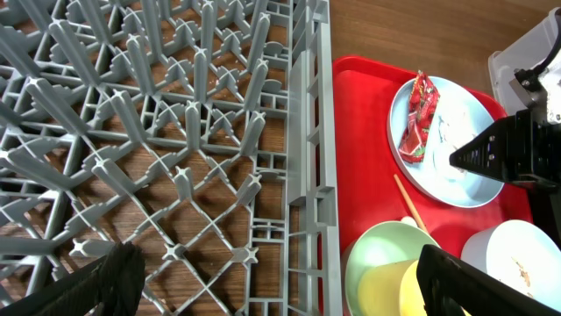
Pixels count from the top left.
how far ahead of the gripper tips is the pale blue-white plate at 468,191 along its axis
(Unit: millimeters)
241 mm or so.

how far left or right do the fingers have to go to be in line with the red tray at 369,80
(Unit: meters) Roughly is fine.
Estimate: 0.12 m to the right.

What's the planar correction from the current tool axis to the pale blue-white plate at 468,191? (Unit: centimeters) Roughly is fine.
Move 24 cm to the right and 13 cm down.

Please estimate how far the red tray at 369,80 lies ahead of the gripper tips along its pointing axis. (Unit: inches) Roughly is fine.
That'd be 13 in.

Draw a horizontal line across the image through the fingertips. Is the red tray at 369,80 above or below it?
The red tray at 369,80 appears above the fingertips in the image.

